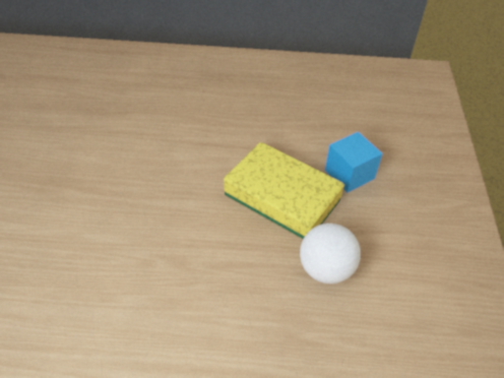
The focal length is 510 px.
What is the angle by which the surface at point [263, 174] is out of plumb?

90 deg.

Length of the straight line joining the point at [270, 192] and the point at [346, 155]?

95 millimeters.

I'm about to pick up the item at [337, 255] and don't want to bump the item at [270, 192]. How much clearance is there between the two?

8 millimeters.

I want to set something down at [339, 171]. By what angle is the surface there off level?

90 deg.

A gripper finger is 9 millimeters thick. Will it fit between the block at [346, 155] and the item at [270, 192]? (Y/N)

Y.

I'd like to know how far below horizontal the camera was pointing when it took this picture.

49 deg.

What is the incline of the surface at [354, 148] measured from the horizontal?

0 deg.

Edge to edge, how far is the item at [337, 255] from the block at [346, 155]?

77 millimeters.

